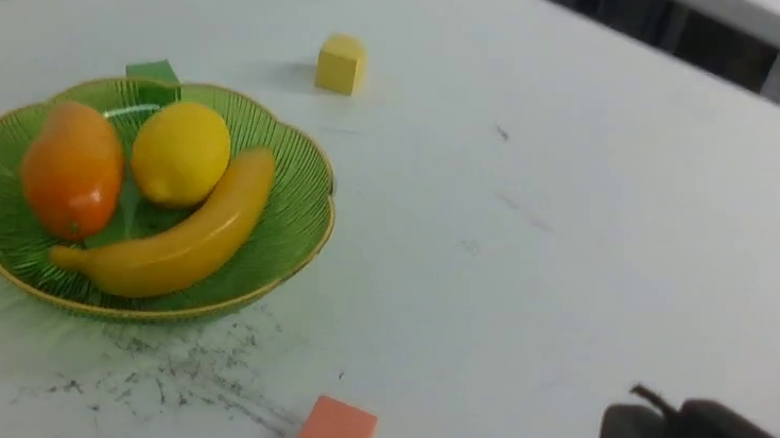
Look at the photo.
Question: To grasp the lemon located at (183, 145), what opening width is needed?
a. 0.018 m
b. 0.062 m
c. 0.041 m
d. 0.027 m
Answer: b

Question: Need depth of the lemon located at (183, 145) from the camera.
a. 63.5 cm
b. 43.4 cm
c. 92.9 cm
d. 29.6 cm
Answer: a

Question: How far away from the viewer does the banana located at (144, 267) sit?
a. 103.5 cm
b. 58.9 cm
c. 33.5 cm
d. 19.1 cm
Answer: b

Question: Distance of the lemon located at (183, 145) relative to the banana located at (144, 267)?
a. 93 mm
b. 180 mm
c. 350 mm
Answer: a

